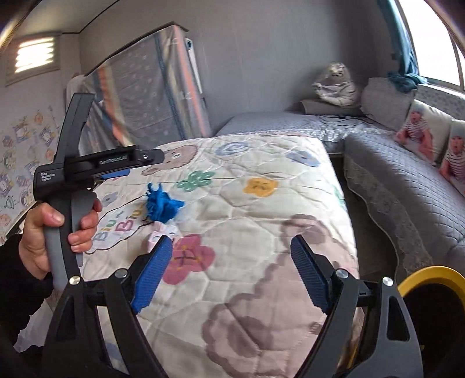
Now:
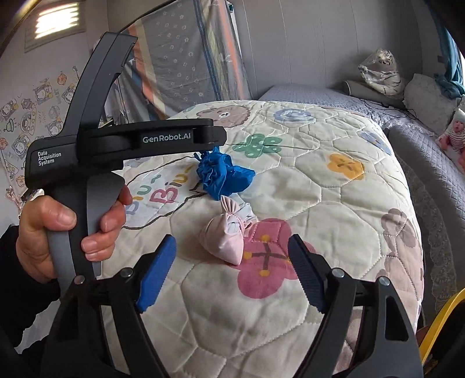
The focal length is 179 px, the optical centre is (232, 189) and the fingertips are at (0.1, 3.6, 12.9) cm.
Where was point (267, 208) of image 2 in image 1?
[190, 227]
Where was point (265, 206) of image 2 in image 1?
[188, 226]
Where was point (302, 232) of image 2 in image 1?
[208, 241]
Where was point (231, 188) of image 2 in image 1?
[167, 216]
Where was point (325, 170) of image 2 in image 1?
[240, 193]
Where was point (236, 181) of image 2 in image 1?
[169, 211]
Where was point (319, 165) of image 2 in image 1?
[236, 190]
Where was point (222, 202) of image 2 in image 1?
[155, 225]
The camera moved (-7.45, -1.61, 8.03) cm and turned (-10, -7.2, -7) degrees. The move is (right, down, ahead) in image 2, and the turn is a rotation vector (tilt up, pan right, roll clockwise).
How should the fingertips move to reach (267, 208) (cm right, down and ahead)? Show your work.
Match in image 1: (190, 227)
Lens distortion: small
Without the rotation = (190, 227) rotated by (10, 7.2, 7) degrees = (211, 191)
Disparity in x = 211 - 267 = -56 px
Pixels from centre = 211 - 232 = -21 px
Depth = (focal length × move right - pixels from centre × move ahead) / disparity = (179 × (-7.45) - (-21) × 8.03) / (-56) = (-1333.55 - (-168.63)) / (-56) = -1164.92 / (-56) = 20.8 cm
Right of the camera ≈ 4.2 cm
Down from the camera ≈ 2.3 cm
From the fingertips = (right, down, depth) - fingertips = (4.2, 2.3, 20.8) - (0.1, 3.6, 12.9) = (4.1, -1.3, 7.9) cm
Is that point where the fingertips would close? no
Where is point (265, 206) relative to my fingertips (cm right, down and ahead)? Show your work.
Match in image 1: (188, 226)
Lens distortion: small
Without the rotation = (188, 226) rotated by (10, 7.2, 7) degrees = (210, 190)
Disparity in x = 210 - 265 = -55 px
Pixels from centre = 210 - 232 = -22 px
Depth = (focal length × move right - pixels from centre × move ahead) / disparity = (179 × (-7.45) - (-22) × 8.03) / (-55) = (-1333.55 - (-176.66)) / (-55) = -1156.89 / (-55) = 21.0 cm
Right of the camera = (x - centre x) × depth / focal length = (265 - 232) × 21.0 / 179 = 3.9 cm
Down from the camera = (y - centre y) × depth / focal length = (206 - 189) × 21.0 / 179 = 2.0 cm
From the fingertips = (right, down, depth) - fingertips = (3.9, 2.0, 21.0) - (0.1, 3.6, 12.9) = (3.8, -1.6, 8.1) cm
Is that point where the fingertips would close? no
